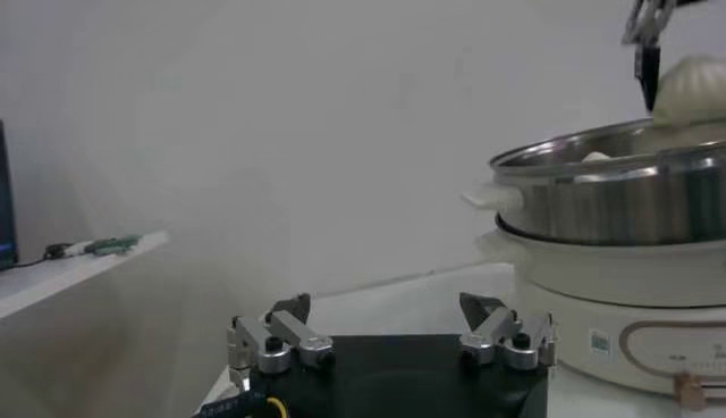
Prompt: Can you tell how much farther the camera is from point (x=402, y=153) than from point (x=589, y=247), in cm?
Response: 36.9

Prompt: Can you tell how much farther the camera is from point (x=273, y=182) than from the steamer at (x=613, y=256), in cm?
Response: 39.2

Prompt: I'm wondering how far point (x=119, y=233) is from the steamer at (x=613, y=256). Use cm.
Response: 81.1

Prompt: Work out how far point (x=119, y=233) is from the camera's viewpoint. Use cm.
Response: 72.9

